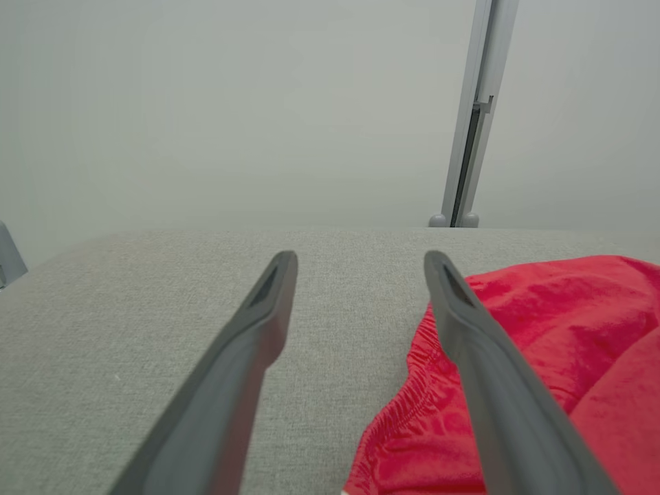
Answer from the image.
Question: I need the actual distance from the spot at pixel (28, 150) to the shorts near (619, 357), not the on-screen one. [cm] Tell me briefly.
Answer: The distance separating the spot at pixel (28, 150) and the shorts near (619, 357) is roughly 105.8 cm.

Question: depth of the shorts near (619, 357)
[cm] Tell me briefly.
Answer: The camera is separated from the shorts near (619, 357) by 19.0 cm.

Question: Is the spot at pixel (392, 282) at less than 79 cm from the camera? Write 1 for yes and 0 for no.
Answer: 1

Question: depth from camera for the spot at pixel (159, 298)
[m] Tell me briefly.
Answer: The spot at pixel (159, 298) is at a depth of 0.319 m.

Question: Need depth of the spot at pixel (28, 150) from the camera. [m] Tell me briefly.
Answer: The depth of the spot at pixel (28, 150) is 0.776 m.

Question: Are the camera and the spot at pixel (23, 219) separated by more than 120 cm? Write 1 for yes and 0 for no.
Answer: 0

